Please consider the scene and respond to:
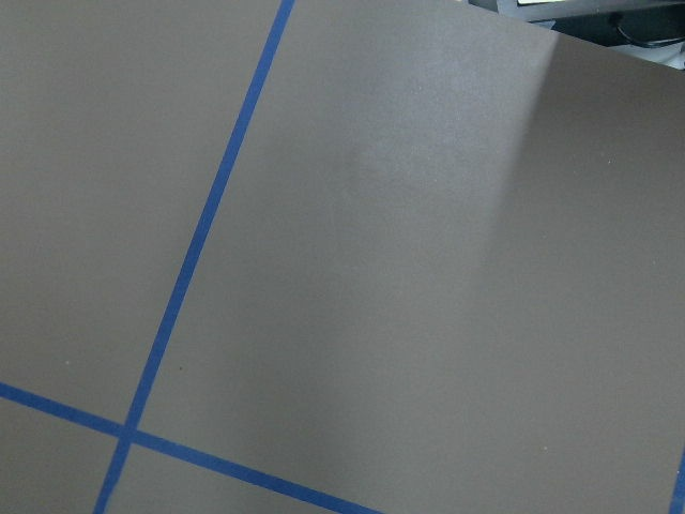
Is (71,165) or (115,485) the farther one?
(71,165)

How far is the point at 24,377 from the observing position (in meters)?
0.37

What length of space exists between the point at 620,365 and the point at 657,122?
0.19 meters

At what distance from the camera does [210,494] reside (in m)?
0.36

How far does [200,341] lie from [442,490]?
0.689 ft

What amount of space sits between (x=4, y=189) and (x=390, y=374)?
1.085ft

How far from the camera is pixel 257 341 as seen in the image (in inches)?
14.66

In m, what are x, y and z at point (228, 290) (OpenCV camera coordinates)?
(-0.087, 0.027, 0.376)

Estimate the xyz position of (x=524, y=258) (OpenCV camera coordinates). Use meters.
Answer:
(0.140, 0.003, 0.380)

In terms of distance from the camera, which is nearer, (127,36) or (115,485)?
(115,485)

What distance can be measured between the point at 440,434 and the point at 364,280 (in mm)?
127

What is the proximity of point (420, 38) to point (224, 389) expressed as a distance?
0.32 meters

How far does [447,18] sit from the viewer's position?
40.0 cm

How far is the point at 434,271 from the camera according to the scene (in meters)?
0.38

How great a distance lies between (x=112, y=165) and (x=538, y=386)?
368 mm

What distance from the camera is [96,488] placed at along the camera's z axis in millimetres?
360

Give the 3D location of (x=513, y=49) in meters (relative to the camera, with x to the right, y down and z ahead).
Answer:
(0.137, -0.166, 0.398)

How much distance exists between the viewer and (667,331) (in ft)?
1.23

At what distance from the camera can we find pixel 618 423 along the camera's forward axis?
367 millimetres

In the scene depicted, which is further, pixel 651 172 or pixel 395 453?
pixel 651 172

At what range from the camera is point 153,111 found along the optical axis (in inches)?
15.38
